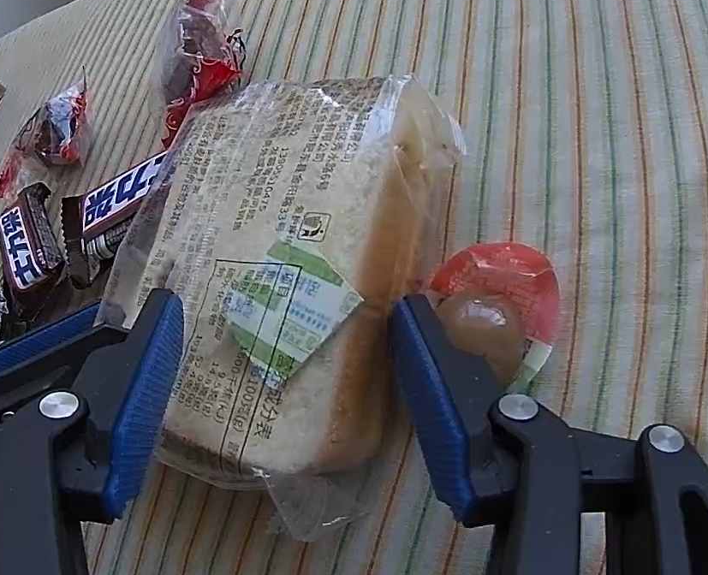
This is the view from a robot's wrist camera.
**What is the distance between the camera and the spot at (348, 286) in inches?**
4.4 in

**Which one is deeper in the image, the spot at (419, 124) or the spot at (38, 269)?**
the spot at (38, 269)

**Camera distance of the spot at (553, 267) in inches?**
5.1 in

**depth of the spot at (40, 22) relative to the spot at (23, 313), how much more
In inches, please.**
5.6 in

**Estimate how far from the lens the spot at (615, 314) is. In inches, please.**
4.7 in

